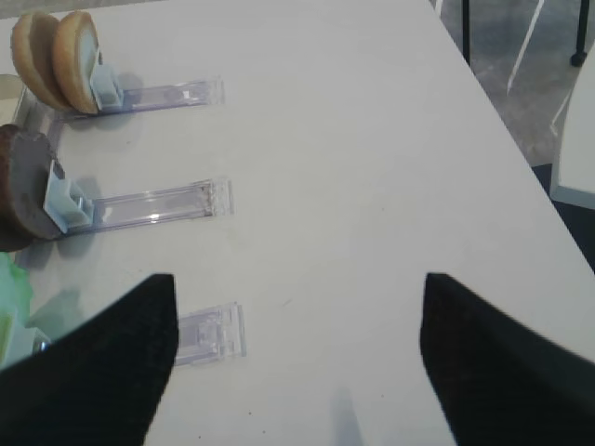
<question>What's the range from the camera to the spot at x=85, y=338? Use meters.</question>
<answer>about 0.085 meters</answer>
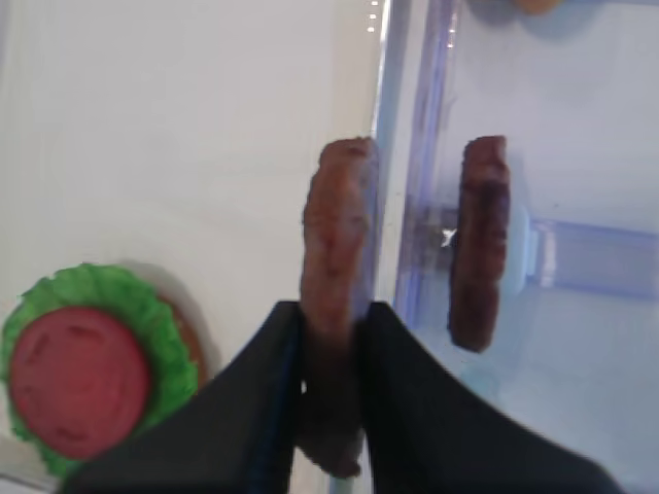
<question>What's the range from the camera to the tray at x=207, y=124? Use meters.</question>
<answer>about 0.291 meters</answer>
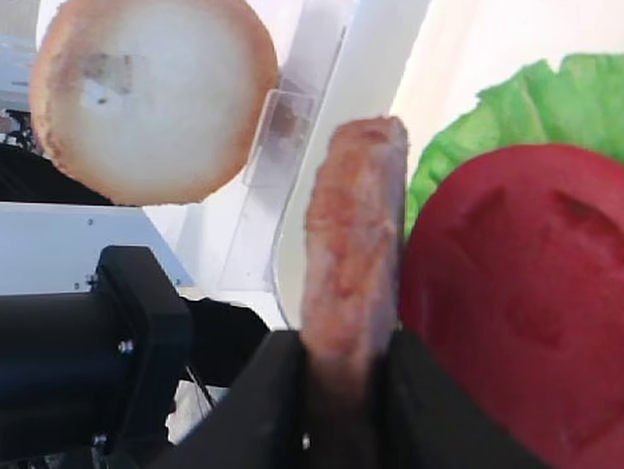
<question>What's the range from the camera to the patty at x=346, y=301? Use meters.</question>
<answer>about 0.105 meters</answer>
